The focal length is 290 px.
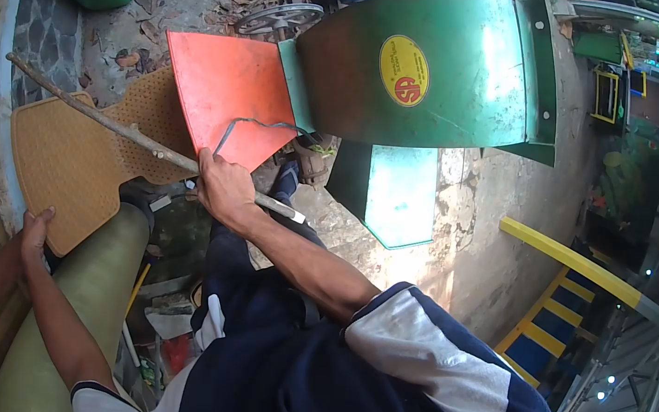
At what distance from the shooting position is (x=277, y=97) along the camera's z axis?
52.6 centimetres

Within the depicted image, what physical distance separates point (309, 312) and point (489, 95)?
14.86 inches

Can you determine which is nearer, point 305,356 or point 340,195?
point 305,356

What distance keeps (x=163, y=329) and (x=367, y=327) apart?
3.660ft

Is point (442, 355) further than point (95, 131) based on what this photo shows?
No

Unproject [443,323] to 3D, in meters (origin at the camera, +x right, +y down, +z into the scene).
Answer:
(0.132, 0.132, 0.289)

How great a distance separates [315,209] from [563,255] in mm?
2178

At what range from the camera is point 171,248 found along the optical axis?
125.4cm

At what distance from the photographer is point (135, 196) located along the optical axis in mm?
1106

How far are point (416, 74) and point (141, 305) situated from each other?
4.389ft

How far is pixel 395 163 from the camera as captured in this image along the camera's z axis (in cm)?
51.8

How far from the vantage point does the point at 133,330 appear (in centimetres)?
104.2

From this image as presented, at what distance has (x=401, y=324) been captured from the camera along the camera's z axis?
0.309m

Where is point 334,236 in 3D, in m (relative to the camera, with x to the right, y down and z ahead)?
(0.031, 0.177, 1.655)

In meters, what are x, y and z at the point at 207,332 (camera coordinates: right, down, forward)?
(-0.217, 0.222, 0.438)

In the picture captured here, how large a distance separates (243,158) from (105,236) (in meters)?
0.554

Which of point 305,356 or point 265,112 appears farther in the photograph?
point 265,112

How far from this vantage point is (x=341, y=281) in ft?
1.303

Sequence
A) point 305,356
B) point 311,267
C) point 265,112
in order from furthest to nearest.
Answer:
point 265,112, point 311,267, point 305,356

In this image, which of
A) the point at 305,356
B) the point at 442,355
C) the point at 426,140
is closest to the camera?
the point at 442,355

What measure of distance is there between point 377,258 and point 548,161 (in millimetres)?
1643

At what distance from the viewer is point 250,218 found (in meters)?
0.432

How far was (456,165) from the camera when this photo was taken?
191.5cm
